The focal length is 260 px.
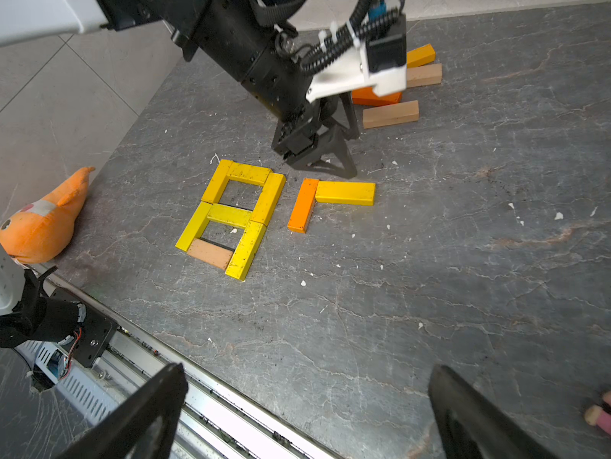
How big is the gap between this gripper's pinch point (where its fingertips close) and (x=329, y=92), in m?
0.216

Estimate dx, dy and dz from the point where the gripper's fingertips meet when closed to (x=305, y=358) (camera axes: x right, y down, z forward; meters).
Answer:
(-0.002, 0.102, 0.231)

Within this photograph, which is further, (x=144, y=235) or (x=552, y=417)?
(x=144, y=235)

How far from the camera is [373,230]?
0.367 meters

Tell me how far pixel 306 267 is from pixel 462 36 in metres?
0.491

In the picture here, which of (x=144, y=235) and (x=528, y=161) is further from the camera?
(x=144, y=235)

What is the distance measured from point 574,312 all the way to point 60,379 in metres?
0.716

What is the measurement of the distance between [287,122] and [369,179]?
190mm

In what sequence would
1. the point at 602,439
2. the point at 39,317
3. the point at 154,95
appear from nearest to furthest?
the point at 602,439
the point at 39,317
the point at 154,95

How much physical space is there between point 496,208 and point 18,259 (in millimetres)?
824

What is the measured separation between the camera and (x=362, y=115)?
46.3 cm

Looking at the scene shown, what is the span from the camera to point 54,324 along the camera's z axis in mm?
420

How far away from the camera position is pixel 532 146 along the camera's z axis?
345 mm

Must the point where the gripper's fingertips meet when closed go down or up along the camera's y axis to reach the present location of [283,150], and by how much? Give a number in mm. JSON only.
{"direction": "up", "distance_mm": 126}

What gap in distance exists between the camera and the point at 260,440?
11.97 inches

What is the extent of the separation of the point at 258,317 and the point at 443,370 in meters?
0.309

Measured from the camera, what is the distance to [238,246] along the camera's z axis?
1.350 ft

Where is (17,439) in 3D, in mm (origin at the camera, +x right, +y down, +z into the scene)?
(-447, 304, 407)

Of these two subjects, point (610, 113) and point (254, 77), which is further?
point (610, 113)

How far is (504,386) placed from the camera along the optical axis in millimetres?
256

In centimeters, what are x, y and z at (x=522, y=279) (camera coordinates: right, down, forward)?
(25.0, 5.4, 28.8)

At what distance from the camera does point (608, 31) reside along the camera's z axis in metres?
0.381

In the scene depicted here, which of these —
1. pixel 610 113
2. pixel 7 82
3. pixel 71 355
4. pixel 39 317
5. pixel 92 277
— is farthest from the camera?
pixel 7 82

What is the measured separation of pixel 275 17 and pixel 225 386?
38.6cm

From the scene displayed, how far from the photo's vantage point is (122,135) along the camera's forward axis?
74.1cm

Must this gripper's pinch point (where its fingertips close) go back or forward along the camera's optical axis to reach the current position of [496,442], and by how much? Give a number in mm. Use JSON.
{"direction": "back", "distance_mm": 31}

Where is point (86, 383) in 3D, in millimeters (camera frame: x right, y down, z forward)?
(-341, 223, 407)
